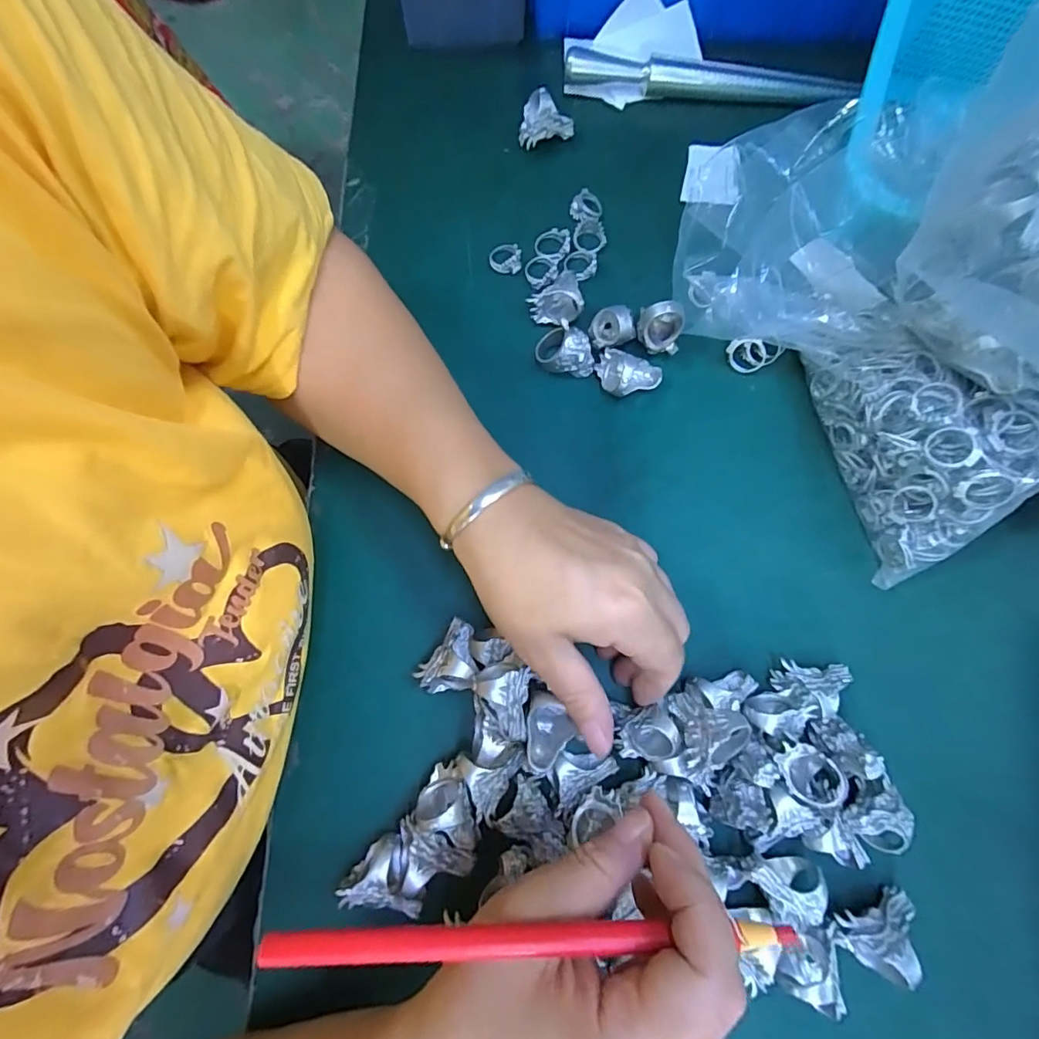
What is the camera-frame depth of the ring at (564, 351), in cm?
30.7
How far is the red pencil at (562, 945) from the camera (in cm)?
15.9
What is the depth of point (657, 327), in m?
0.297
